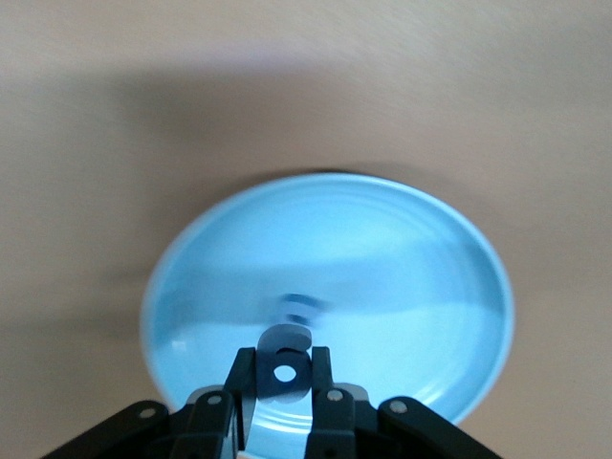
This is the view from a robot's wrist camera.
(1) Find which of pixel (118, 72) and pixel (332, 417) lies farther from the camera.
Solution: Pixel (118, 72) is farther.
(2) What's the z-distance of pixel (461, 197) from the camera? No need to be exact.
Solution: 19 cm or so.
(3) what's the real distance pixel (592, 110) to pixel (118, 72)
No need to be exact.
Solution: Around 22 cm, point to point.
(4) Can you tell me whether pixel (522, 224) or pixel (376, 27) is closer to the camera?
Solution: Pixel (376, 27) is closest.
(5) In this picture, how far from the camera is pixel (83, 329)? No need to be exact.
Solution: That's 22 cm.
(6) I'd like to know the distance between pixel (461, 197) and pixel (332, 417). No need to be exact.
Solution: 14 cm
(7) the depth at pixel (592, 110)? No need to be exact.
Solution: I'd say 18 cm.
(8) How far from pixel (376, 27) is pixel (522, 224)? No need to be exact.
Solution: Roughly 13 cm.
